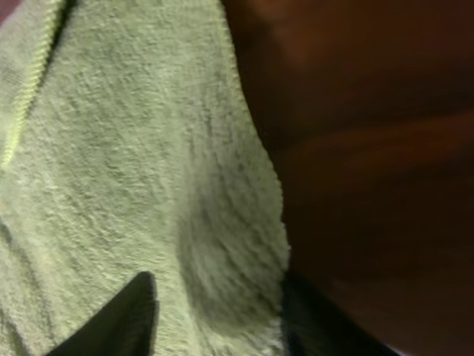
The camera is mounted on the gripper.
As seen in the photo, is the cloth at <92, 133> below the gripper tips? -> No.
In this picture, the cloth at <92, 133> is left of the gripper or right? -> In this image, the cloth at <92, 133> sits on the gripper's left.
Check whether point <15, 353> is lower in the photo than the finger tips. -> Yes.
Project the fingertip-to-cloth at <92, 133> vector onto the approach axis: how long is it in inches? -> Looking down the gripper's axis, the fingertips are behind the cloth at <92, 133> by 1.4 inches.
